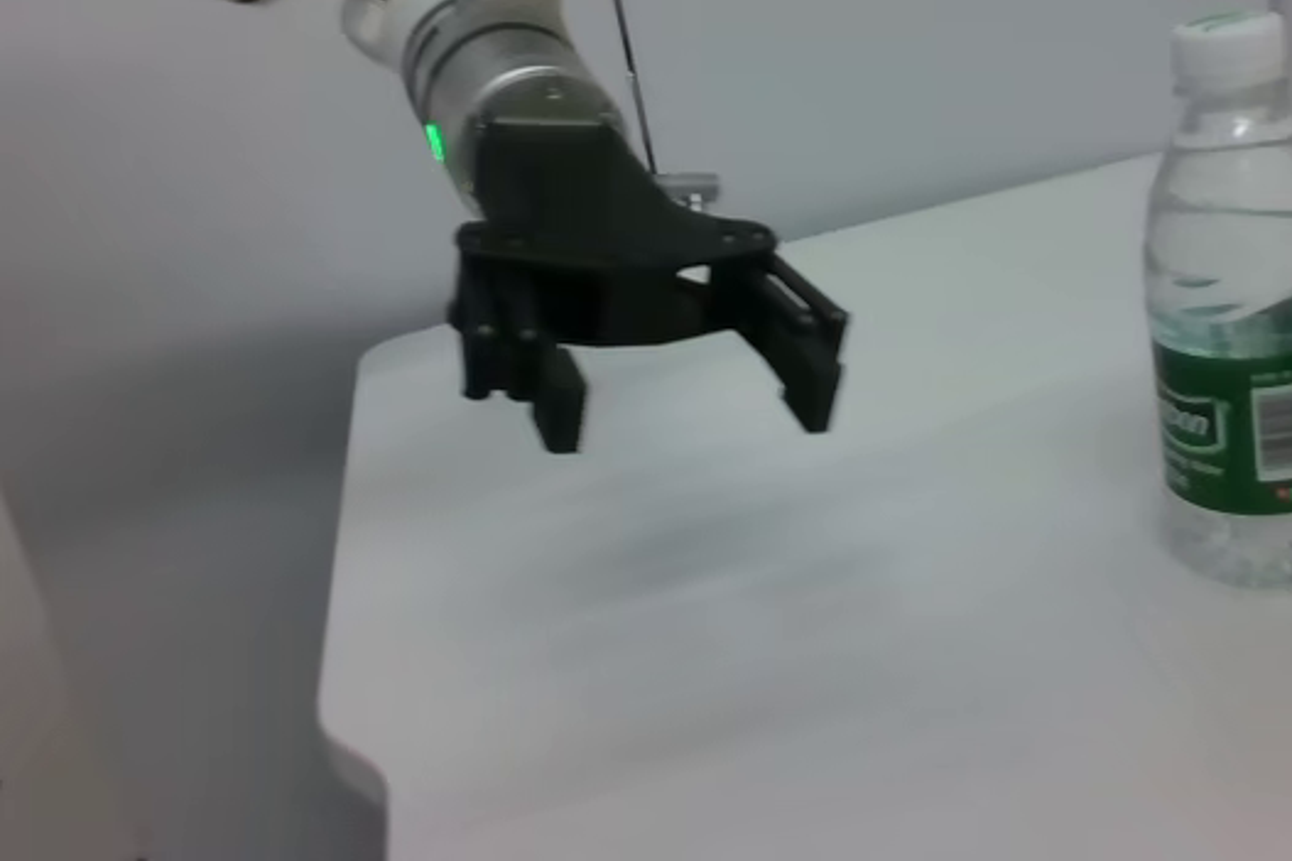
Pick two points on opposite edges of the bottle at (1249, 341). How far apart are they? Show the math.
Actual size ≈ 17.8 cm
Edge pixels: (1231, 16), (1263, 587)
Apparent size = √((1263 - 1231)² + (587 - 16)²) = 572 px
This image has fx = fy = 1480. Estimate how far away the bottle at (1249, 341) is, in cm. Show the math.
Distance from the camera = focal length × actual size / apparent size = 1480 × 17.8 / 572 = 46.1 cm
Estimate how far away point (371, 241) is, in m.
0.864
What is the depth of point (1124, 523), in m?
0.523
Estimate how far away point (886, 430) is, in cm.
63.0
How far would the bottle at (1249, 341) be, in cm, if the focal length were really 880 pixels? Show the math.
Distance from the camera = focal length × actual size / apparent size = 880 × 17.8 / 572 = 27.4 cm
